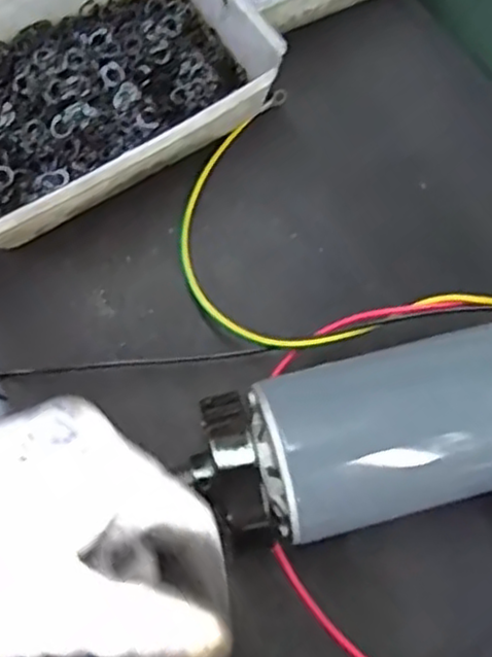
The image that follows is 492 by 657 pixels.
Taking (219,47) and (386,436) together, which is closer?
(386,436)

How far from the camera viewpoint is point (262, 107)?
43.7 cm

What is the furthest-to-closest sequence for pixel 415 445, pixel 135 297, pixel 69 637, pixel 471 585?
pixel 135 297
pixel 471 585
pixel 415 445
pixel 69 637

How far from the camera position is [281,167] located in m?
0.424

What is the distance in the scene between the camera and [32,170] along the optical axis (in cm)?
41.3

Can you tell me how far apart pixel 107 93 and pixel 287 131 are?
110 millimetres

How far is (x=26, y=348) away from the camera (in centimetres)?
38.9

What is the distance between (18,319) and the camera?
394 millimetres

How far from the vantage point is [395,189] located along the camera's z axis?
425 mm

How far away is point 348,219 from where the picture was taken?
421mm

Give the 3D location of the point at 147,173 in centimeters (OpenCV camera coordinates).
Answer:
(-5.7, -9.0, 41.3)

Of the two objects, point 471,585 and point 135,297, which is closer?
point 471,585

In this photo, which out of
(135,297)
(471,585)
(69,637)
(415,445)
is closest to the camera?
(69,637)

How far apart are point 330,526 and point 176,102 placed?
0.820 ft

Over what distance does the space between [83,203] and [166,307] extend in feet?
0.248

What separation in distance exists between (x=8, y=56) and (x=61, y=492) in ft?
0.939

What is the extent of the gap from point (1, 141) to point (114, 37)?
95mm

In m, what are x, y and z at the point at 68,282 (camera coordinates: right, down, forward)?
(-0.099, -0.026, 0.405)

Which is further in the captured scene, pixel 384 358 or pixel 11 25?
pixel 11 25

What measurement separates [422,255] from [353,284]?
4.4cm

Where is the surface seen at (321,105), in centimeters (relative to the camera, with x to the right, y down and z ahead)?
(4.7, -13.7, 43.6)

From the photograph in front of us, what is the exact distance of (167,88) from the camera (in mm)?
423

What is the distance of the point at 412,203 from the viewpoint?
42.4cm
